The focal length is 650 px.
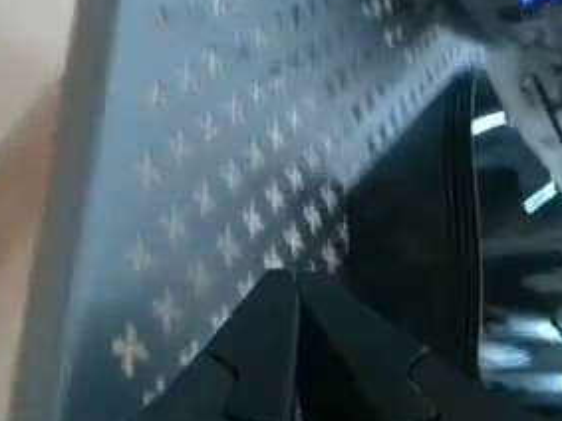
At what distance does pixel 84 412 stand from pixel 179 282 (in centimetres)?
3.1

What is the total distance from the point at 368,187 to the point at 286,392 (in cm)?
12.1

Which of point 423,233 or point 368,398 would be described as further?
point 423,233

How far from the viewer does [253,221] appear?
0.144 meters

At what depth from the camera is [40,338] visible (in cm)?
10.1

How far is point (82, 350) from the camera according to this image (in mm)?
101

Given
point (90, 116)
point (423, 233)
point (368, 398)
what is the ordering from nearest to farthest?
point (368, 398)
point (90, 116)
point (423, 233)

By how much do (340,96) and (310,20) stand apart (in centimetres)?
2.3

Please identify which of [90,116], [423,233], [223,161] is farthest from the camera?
[423,233]

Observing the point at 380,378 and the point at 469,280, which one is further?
the point at 469,280

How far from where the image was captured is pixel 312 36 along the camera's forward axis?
0.601 ft

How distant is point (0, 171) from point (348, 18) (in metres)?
0.144

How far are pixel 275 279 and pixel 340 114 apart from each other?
0.095 m

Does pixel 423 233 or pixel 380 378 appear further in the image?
pixel 423 233

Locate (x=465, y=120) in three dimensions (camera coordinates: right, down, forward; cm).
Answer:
(4.7, -2.3, 17.0)

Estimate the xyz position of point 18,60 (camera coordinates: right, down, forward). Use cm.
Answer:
(-11.1, -6.4, 26.3)

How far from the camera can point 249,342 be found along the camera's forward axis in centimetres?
7.8

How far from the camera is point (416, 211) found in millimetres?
165

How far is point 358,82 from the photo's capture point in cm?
20.2

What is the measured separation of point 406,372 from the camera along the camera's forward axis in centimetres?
7.1

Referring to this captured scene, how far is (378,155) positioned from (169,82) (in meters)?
0.087

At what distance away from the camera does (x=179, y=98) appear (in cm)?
13.1

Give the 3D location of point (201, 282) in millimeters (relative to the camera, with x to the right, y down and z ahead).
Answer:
(-16, 14, 127)
